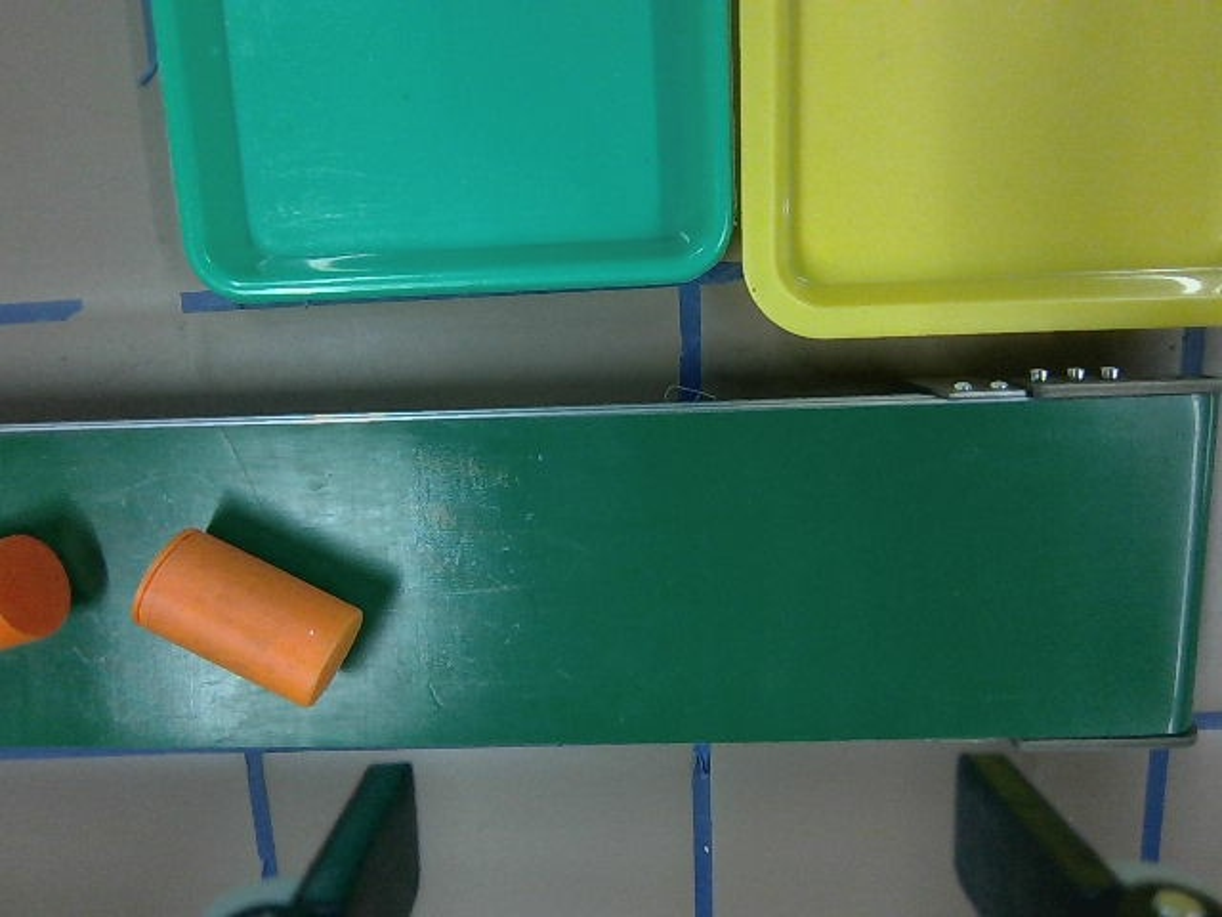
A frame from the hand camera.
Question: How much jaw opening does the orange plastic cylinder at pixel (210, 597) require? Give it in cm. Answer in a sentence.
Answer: I'd estimate 4.5 cm.

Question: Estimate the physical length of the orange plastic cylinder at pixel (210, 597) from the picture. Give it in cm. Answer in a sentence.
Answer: I make the orange plastic cylinder at pixel (210, 597) about 8.6 cm.

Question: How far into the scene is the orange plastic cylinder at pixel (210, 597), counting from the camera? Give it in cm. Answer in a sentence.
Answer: Its depth is about 36.5 cm.

